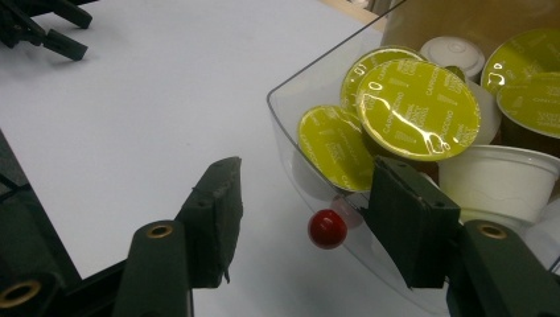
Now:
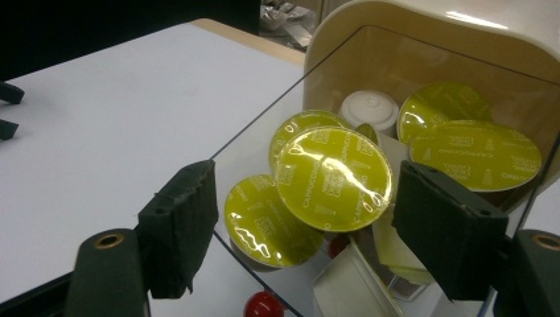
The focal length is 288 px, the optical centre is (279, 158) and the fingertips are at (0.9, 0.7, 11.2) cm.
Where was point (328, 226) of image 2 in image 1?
[406, 152]
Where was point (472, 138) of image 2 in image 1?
out of view
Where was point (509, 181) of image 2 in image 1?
out of view
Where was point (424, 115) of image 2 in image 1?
[517, 65]
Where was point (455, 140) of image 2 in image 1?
[553, 90]
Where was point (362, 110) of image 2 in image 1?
[445, 55]
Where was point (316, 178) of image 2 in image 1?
[399, 107]
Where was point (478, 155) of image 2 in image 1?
out of view
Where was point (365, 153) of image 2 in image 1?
[452, 90]
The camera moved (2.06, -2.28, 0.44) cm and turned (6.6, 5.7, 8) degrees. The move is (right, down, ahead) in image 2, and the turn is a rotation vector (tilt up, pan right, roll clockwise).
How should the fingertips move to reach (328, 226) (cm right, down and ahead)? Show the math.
In image 1: (406, 152)
Lens distortion: small
Corrected for the turn = (406, 152) rotated by (-6.6, -5.7, -8) degrees = (374, 170)
Parallax in y = 170 − 226 = -56 px
Pixels from centre = 170 − 158 = 12 px
Depth = (focal length × move down − pixels from centre × move ahead) ÷ parallax = (288 × (-2.28) − 12 × 0.44) ÷ (-56) = (-656.64 − 5.28) ÷ (-56) = -661.92 ÷ (-56) = 11.8 cm
Right of the camera = (x − centre x) × depth ÷ focal length = (328 − 279) × 11.8 ÷ 288 = 2.0 cm
Down from the camera = (y − centre y) × depth ÷ focal length = (226 − 158) × 11.8 ÷ 288 = 2.8 cm
Offset = (right, down, depth) − fingertips = (2.0, 2.8, 11.8) − (0.9, 0.7, 11.2) = (1.1, 2.1, 0.6) cm
Between the fingers? no
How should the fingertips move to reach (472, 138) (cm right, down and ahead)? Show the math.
In image 1: out of view, so can't triangulate
Depth ≈ 14.2 cm
Right of the camera = (x − centre x) × depth ÷ focal length = (472 − 279) × 14.2 ÷ 288 = 9.5 cm
Down from the camera = (y − centre y) × depth ÷ focal length = (138 − 158) × 14.2 ÷ 288 = -1.0 cm
Offset = (right, down, depth) − fingertips = (9.5, -1.0, 14.2) − (0.9, 0.7, 11.2) = (8.6, -1.7, 3.0) cm
Between the fingers? no
